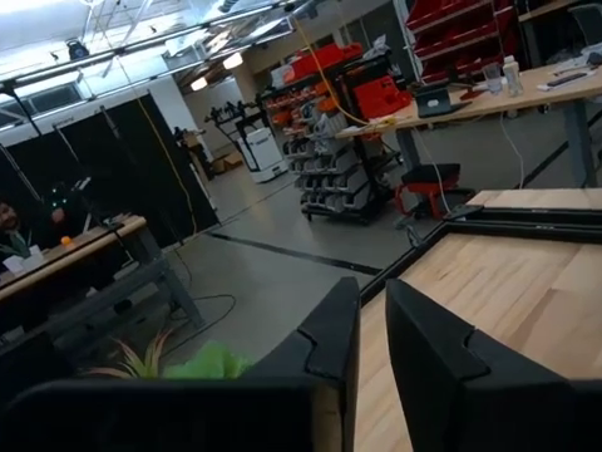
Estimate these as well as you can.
(1) Give the depth of the surface at column 576, row 171 relative to the camera. Reply in plain English.
Solution: It's about 6.8 ft away.
(2) Of the surface at column 376, row 171 and the surface at column 77, row 147, which has the smaller depth? Reply in plain English.
Solution: Pretty sure it's the surface at column 376, row 171.
(3) From the surface at column 236, row 371, how far is the surface at column 128, row 330? Reply in plain English.
Solution: Best guess: 10.4 ft.
(4) Which would the camera see as farther away: the surface at column 128, row 330 or the surface at column 236, row 371? Reply in plain English.
Solution: The surface at column 128, row 330, I'd say.
(5) Please estimate how far the surface at column 93, row 114 lies from the surface at column 77, row 147. Reply in plain English.
Solution: ~1.2 ft
(6) Find the distance between the surface at column 601, row 270 and the camera. Reply in plain English.
Solution: I'd say 1.7 ft.
(7) What is the depth value of the surface at column 93, row 114? Reply in plain English.
Solution: The camera is 13.2 ft from the surface at column 93, row 114.
(8) Distance, the surface at column 576, row 171 to the surface at column 376, row 171? Reply in plain English.
Solution: About 5.2 ft.
